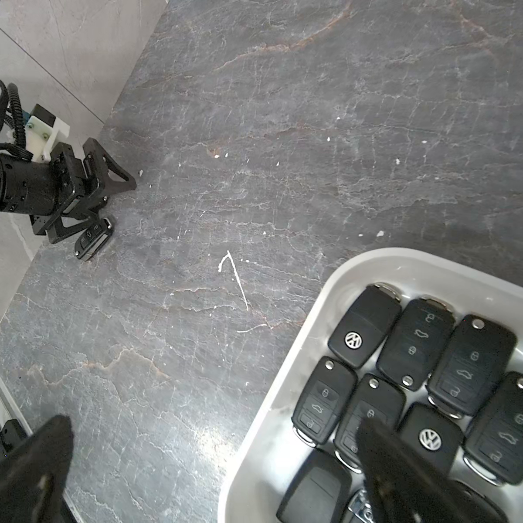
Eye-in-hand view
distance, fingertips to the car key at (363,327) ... 18.8cm
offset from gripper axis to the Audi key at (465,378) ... right by 17.2cm / down by 7.2cm
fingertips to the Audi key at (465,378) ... 20.6cm
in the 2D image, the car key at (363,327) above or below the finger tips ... above
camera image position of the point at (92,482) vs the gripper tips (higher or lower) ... lower
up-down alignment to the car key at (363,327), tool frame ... down by 6.5cm
